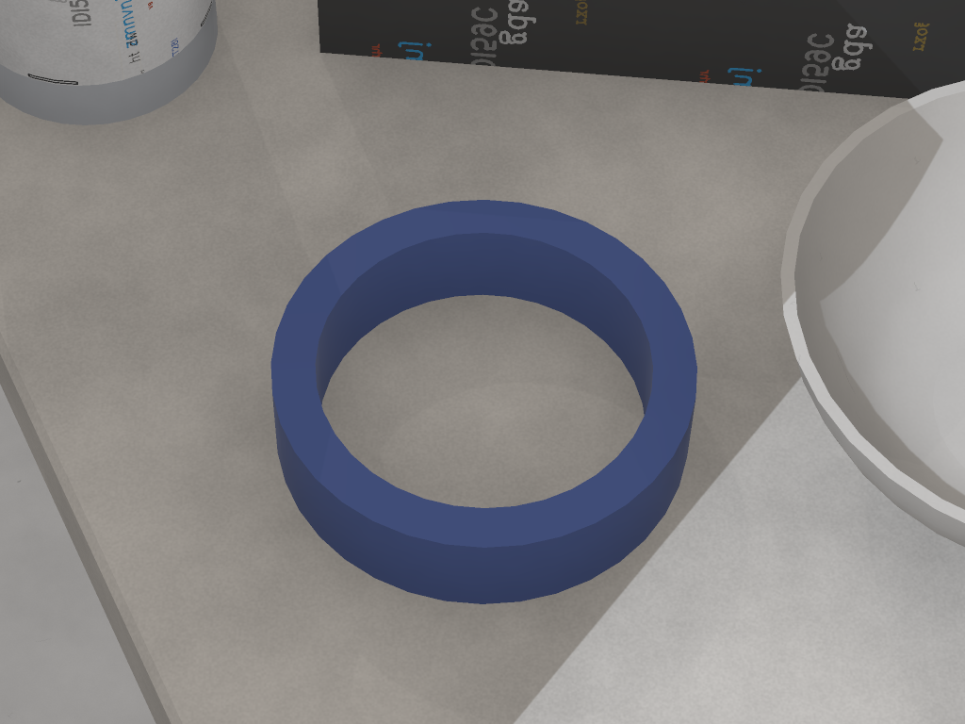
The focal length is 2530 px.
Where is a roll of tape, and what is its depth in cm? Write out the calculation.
Location: (493, 266)
Edge pixels: (274, 414), (696, 389)
Apparent size = √((696 - 274)² + (414 - 389)²) = 423 px
Physical size ≈ 9.4 cm
Distance = focal length · physical size / apparent size = 2530 · 9.4 / 423 = 56.2 cm
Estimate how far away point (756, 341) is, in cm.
60.5
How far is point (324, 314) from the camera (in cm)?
57.7
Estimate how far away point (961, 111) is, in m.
0.59
